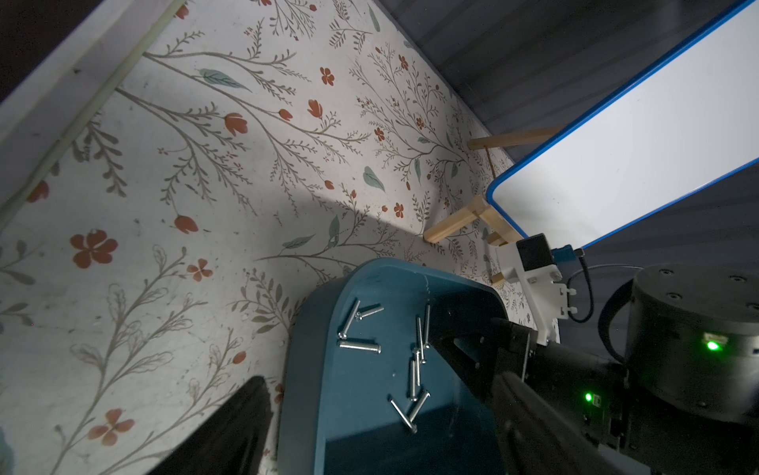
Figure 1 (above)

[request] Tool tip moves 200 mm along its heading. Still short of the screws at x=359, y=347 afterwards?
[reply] no
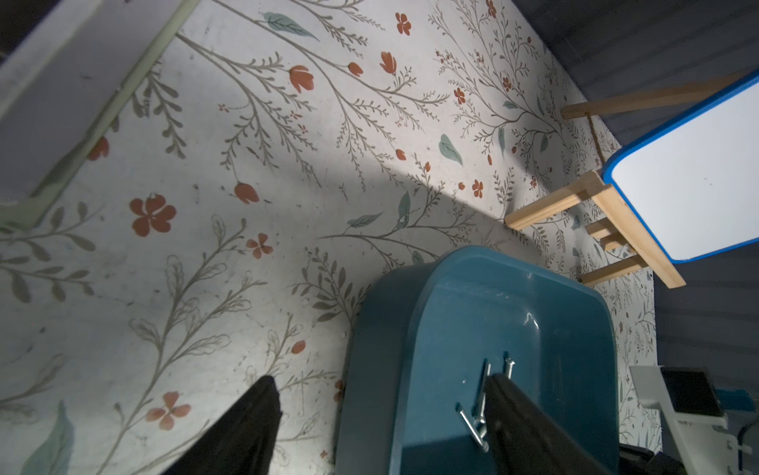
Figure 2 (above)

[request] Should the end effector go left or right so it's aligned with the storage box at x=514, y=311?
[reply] right
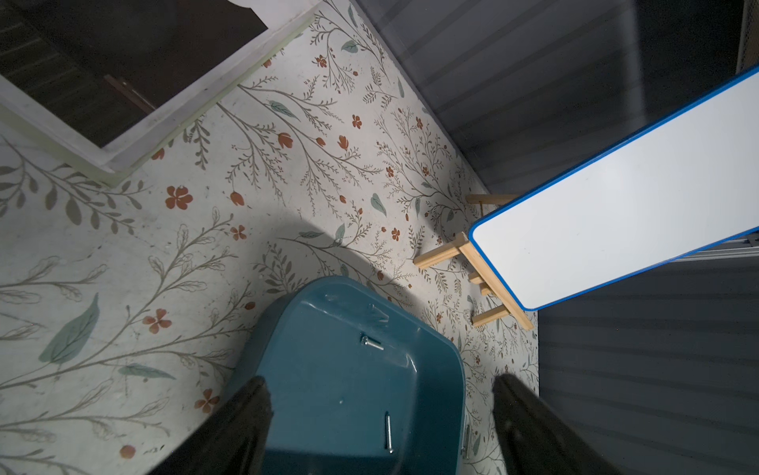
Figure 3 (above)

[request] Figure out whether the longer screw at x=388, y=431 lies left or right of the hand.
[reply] right
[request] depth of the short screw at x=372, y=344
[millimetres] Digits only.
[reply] 290
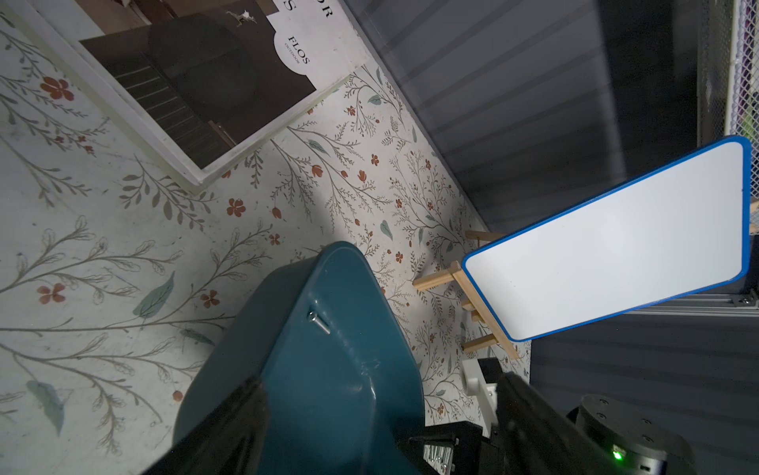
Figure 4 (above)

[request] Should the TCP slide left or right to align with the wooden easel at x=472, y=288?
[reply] right
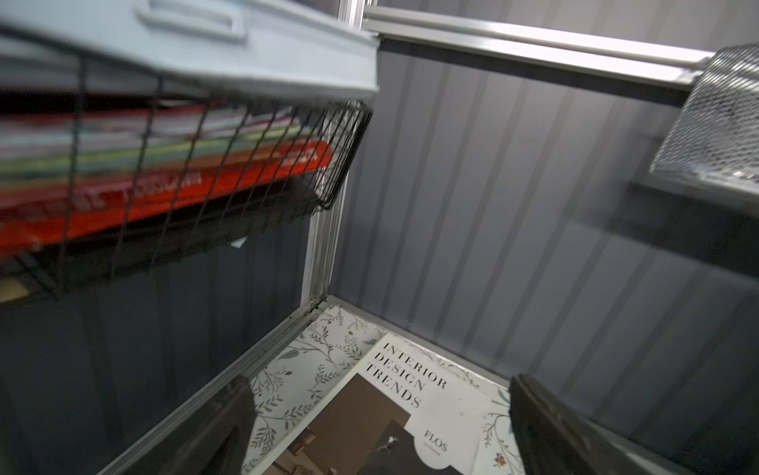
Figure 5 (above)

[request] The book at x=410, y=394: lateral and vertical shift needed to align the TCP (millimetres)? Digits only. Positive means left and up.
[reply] (-40, -231)
